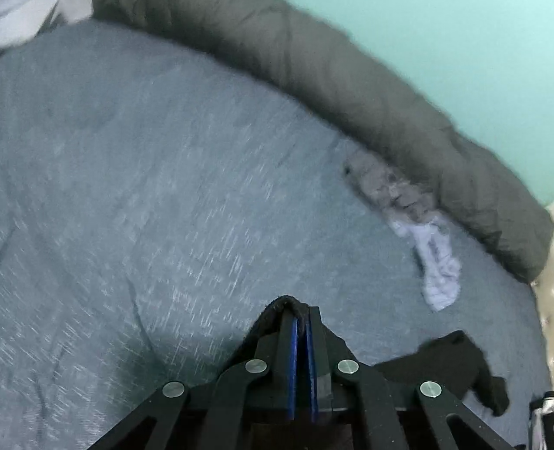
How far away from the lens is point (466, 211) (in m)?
0.653

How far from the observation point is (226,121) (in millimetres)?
431

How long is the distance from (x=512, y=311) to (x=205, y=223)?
0.997m

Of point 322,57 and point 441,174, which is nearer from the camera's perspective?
point 322,57

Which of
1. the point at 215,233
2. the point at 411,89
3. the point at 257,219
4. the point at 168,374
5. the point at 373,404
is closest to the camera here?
the point at 373,404

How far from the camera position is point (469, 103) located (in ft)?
2.287

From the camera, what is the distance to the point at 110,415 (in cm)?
14.7

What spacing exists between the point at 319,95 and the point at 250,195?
1.042 ft

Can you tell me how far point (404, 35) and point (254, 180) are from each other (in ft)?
2.382

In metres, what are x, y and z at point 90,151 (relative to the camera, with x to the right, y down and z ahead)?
(-0.242, -0.097, 0.276)

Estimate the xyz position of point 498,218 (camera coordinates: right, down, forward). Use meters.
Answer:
(0.712, -0.033, 0.652)

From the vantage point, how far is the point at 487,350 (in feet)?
1.484

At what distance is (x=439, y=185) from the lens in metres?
0.621

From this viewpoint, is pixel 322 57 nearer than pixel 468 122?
Yes

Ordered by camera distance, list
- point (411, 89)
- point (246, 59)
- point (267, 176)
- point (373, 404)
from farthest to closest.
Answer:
1. point (411, 89)
2. point (246, 59)
3. point (267, 176)
4. point (373, 404)

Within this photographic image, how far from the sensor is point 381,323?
1.138ft

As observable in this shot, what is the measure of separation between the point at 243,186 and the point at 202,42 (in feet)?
1.274

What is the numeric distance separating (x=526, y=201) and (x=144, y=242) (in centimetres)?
112.2

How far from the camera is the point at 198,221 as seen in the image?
304mm

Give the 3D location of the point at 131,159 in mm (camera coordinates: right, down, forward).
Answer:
(-189, -86, 303)

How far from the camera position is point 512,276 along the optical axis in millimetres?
747

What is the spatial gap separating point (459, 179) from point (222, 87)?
65.1 cm
